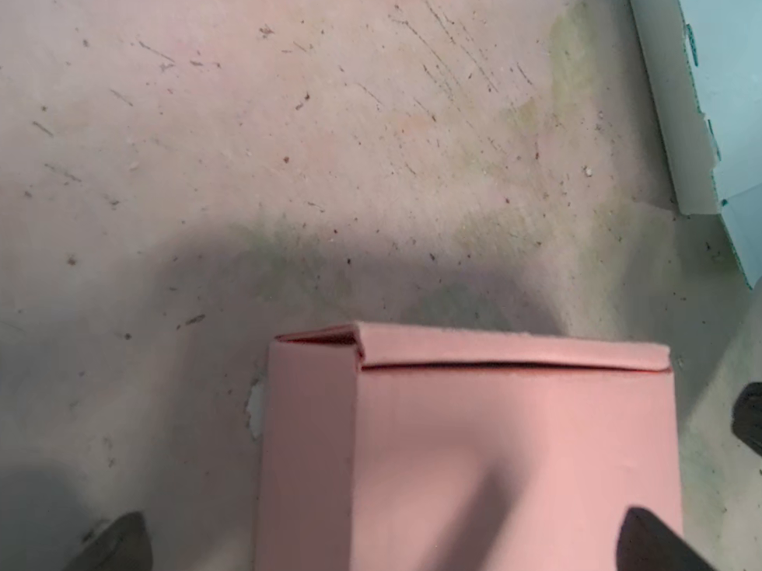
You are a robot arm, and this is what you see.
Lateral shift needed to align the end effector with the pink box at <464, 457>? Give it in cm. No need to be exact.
2 centimeters right
